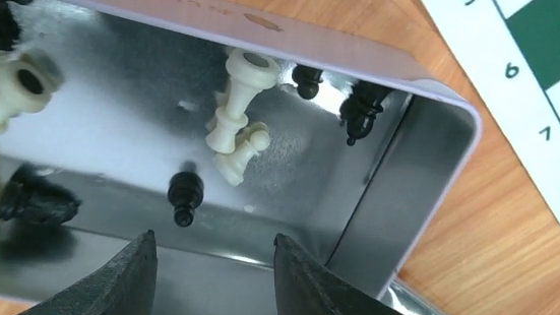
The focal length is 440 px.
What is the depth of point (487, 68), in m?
0.17
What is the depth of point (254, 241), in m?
0.21
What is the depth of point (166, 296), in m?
0.19
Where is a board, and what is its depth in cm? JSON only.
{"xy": [533, 3], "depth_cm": 15.6}
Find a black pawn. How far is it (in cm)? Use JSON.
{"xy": [185, 182], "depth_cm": 19.1}
